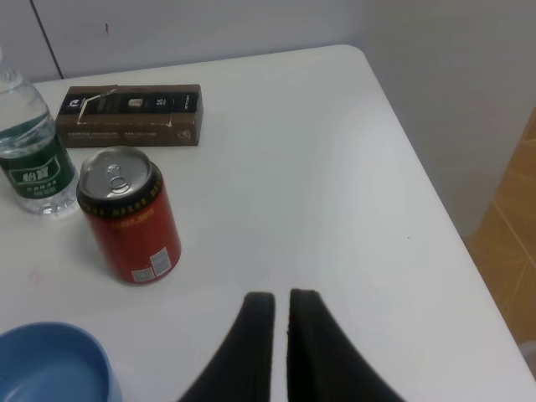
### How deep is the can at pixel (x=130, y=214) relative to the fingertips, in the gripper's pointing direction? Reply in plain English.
Along the tool axis, the can at pixel (x=130, y=214) sits beyond the tool tip by 9.7 inches.

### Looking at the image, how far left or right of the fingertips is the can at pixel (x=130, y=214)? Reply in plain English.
The lateral offset of the can at pixel (x=130, y=214) from the gripper fingertips is 4.1 inches to the left.

